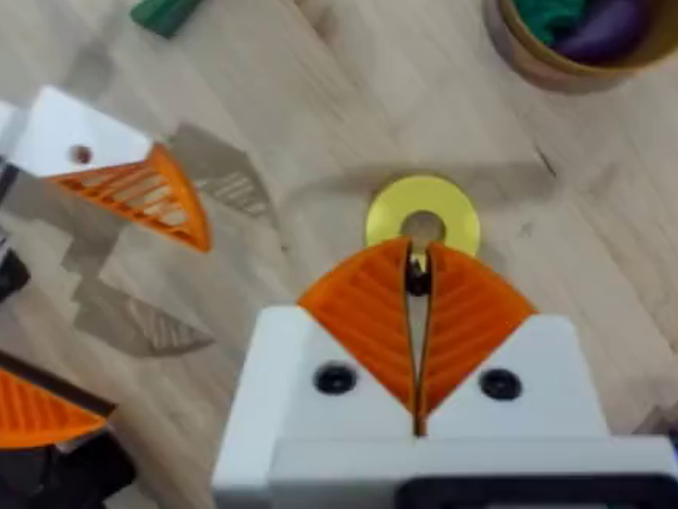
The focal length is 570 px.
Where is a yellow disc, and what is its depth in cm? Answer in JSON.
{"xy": [419, 194], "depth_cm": 43.6}
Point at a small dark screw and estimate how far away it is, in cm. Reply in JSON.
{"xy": [499, 381], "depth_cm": 13.8}
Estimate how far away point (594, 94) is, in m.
0.453
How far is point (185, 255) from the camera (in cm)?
44.3
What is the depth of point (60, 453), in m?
0.420
